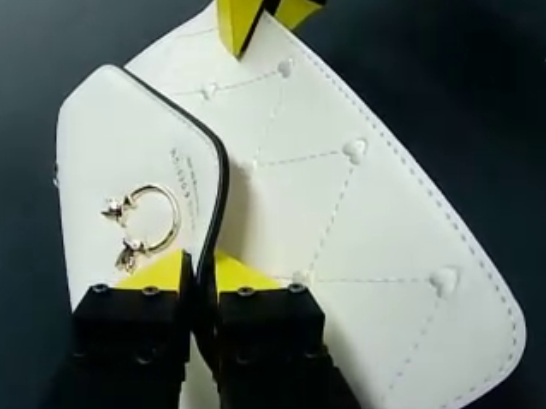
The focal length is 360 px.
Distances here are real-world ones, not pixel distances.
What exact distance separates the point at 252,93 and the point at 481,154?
0.11 m

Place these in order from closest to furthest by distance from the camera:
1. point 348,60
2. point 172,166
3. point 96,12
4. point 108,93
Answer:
point 172,166, point 108,93, point 348,60, point 96,12

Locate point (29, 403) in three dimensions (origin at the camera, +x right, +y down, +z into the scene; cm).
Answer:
(-12.7, 12.5, 15.2)

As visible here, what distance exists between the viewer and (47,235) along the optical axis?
0.664 ft

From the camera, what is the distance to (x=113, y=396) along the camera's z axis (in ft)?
0.21

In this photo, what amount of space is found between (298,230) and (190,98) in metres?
0.08

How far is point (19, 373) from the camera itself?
16.2 cm

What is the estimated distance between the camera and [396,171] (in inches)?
4.34

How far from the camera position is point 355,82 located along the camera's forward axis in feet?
0.61

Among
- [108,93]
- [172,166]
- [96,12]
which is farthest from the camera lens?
[96,12]

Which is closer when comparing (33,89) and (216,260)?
(216,260)

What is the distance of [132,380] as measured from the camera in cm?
6.8

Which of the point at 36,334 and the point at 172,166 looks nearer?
the point at 172,166

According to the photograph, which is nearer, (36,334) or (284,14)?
(284,14)

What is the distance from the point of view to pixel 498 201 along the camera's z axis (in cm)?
13.9

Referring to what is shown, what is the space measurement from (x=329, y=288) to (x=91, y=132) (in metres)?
0.14

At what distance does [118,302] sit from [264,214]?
60 mm

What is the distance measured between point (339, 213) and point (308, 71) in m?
0.06

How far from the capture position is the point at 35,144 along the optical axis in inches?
9.79

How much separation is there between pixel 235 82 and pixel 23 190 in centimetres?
19.6

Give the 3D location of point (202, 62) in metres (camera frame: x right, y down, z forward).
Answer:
(-0.032, -0.067, 0.160)

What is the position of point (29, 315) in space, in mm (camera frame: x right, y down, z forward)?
(-141, 76, 179)

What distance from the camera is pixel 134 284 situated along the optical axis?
0.316ft
